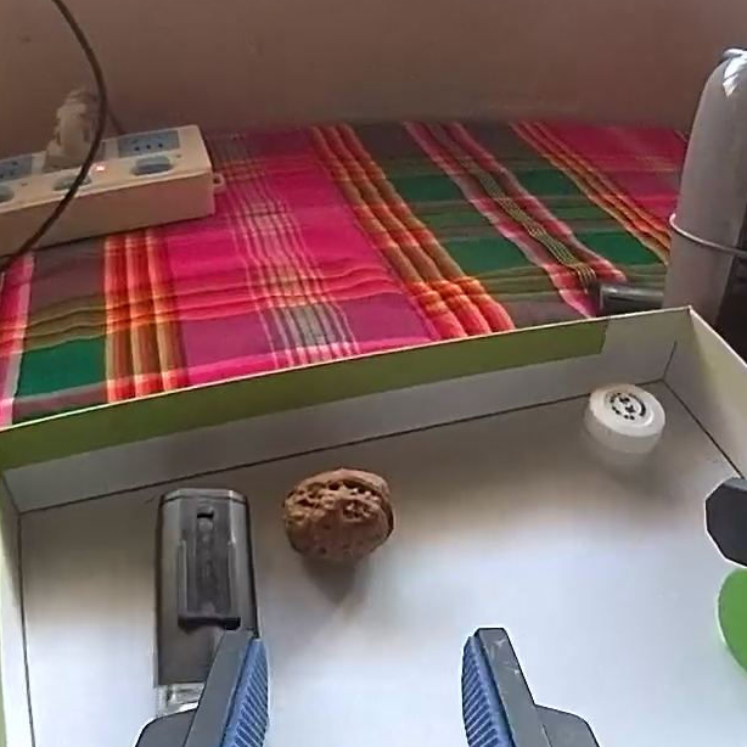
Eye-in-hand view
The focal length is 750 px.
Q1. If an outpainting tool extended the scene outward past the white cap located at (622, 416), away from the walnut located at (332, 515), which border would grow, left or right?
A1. Right

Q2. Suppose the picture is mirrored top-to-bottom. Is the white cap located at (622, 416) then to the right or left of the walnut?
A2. Right

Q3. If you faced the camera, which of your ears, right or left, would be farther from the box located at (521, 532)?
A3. Right

